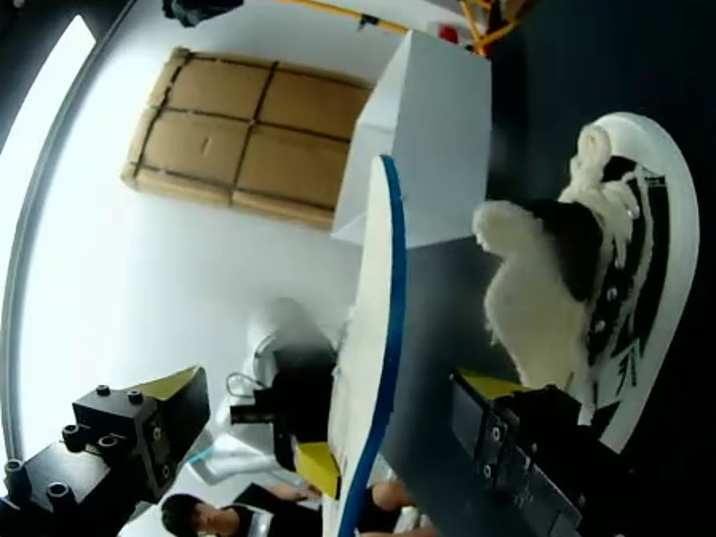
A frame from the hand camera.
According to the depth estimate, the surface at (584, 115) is 0.25 metres from the camera.
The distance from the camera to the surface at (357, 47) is 1.68 metres.
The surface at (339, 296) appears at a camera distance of 1.58 metres.
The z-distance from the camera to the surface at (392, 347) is 0.11 metres.
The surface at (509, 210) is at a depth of 0.15 metres.
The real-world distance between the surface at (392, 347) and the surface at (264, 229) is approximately 1.50 metres.
